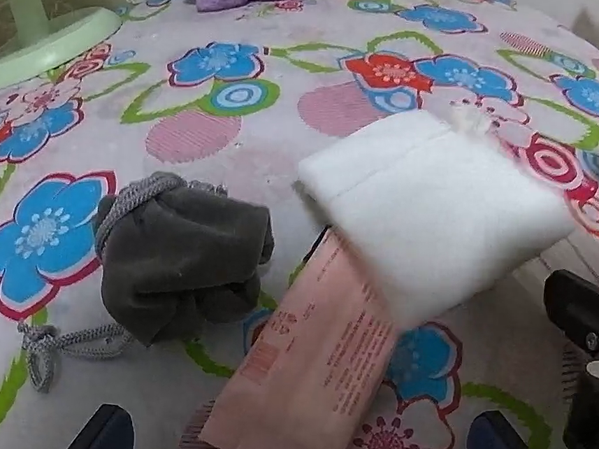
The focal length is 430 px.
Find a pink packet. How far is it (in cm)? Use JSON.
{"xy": [288, 413], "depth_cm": 11.7}
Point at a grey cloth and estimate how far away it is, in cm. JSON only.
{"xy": [183, 256], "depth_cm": 12.2}
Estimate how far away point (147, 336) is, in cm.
12.5
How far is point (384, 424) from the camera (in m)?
0.12
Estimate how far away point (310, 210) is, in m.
0.18
